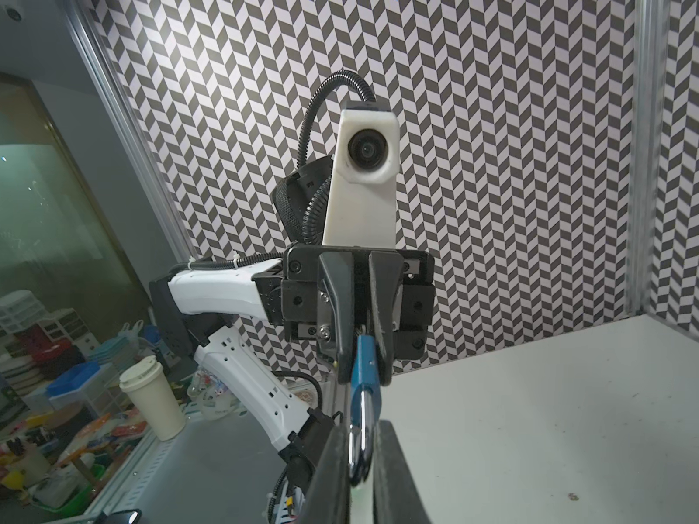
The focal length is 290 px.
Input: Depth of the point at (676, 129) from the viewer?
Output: 21.8 inches.
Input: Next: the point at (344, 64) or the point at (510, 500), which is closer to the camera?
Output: The point at (510, 500).
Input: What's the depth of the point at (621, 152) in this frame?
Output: 24.2 inches.
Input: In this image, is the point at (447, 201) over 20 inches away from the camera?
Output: Yes.
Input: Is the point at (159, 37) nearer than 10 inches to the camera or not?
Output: No.
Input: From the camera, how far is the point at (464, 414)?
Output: 22.0 inches.
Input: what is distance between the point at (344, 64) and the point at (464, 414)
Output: 26.5 inches.
